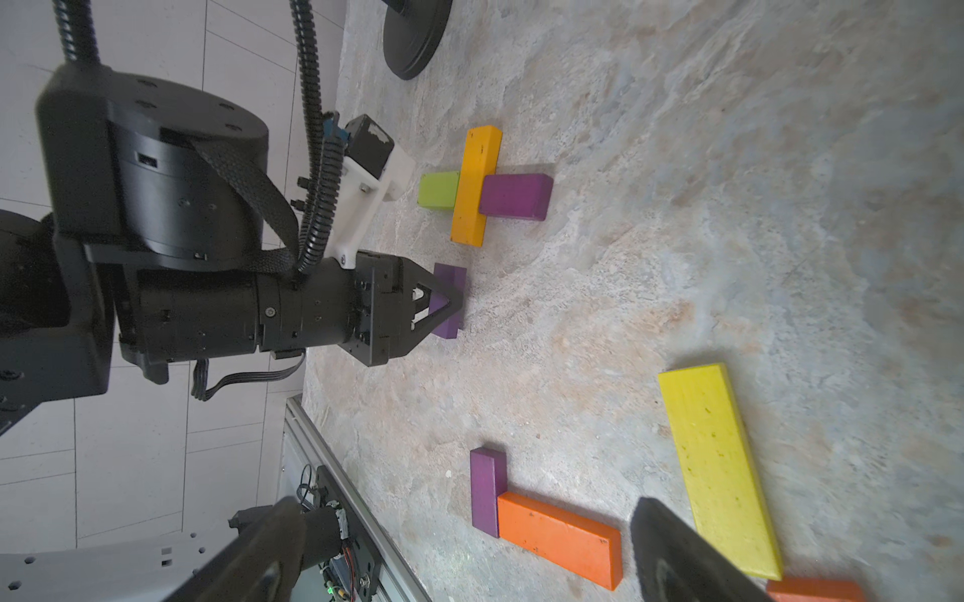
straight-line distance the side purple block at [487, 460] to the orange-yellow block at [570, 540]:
8 centimetres
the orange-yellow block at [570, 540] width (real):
4 centimetres
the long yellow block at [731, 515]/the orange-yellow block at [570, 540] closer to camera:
The long yellow block
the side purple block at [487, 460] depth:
28 centimetres
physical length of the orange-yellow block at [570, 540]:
9 centimetres
